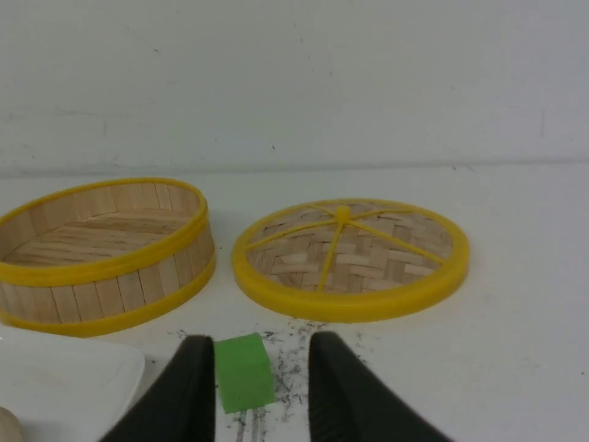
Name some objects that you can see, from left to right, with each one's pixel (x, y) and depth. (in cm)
1. green block: [245, 377], 36.6 cm
2. yellow round object: [348, 260], 48.7 cm
3. brown round object: [352, 247], 50.0 cm

